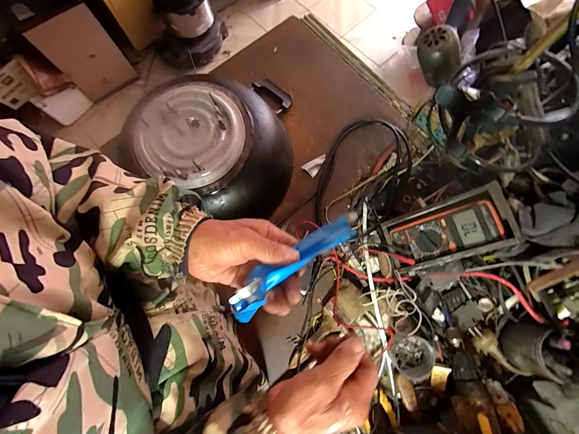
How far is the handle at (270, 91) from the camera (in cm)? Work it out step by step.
Edges: (253, 81), (289, 107)
Real size ≈ 10.6 cm
Size in the image = √((289 - 253)² + (107 - 81)²) = 44 px
Focal length ≈ 290 px
Depth = focal length × real size / size in the image = 290 × 10.6 / 44 = 69.9 cm
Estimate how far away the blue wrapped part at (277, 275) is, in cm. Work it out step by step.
Edges: (232, 310), (356, 212)
Real size ≈ 18.1 cm
Size in the image = √((356 - 232)² + (310 - 212)²) = 158 px
Depth = focal length × real size / size in the image = 290 × 18.1 / 158 = 33.2 cm
